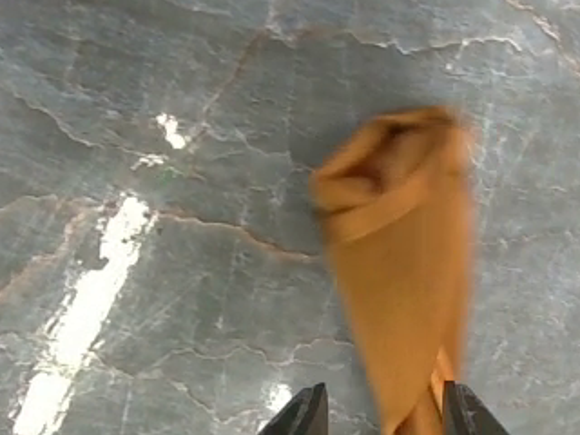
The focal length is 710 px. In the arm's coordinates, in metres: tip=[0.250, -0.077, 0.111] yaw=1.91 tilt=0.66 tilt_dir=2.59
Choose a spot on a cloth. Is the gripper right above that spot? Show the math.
Cloth: pixel (390, 194)
Where the gripper would land: (218, 242)
Error right in the picture: about 0.049 m
Error up in the picture: about 0.015 m
Picture right, in the arm's axes = (cos(yaw), sin(yaw)) = (cos(1.91), sin(1.91)) = (-0.333, 0.943)
Picture up, in the arm's axes = (-sin(yaw), cos(yaw)) = (-0.943, -0.333)
Move = error right * picture right + error up * picture up = 0.049 * (-0.333, 0.943) + 0.015 * (-0.943, -0.333) = (-0.030, 0.041) m
Target = tip + move = (0.250, -0.077) + (-0.030, 0.041) = (0.220, -0.036) m
Distance to move = sqrt((-0.030)^2 + 0.041^2) = 0.051 m
Lined up (within 0.02 m)? 0.051 >= 0.02, so no
